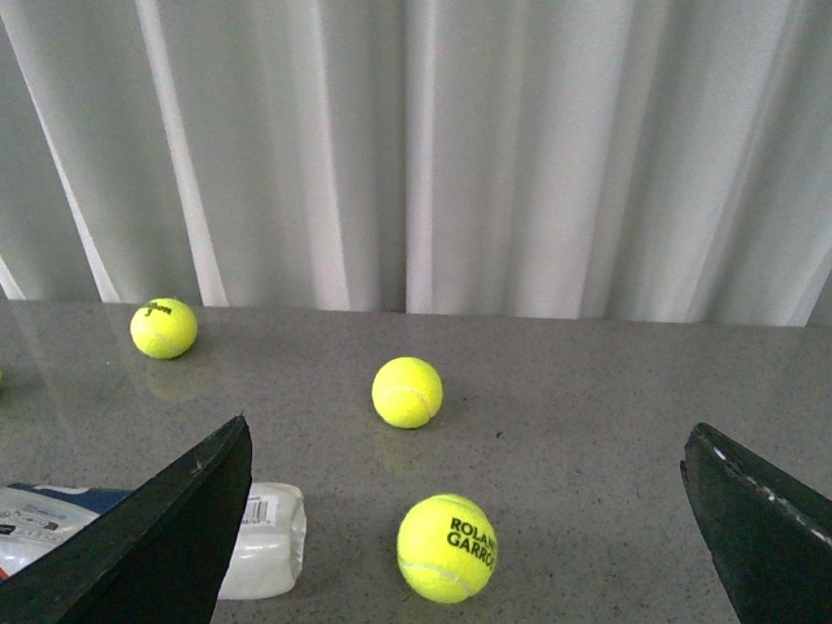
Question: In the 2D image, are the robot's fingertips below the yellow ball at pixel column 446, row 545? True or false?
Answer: False.

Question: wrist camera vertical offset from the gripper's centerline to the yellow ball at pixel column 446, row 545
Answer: Estimate: 219 mm down.

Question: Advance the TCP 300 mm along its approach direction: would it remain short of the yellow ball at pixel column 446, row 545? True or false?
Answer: False.

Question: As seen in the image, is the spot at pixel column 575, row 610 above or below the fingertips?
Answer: The spot at pixel column 575, row 610 appears below the fingertips in the image.

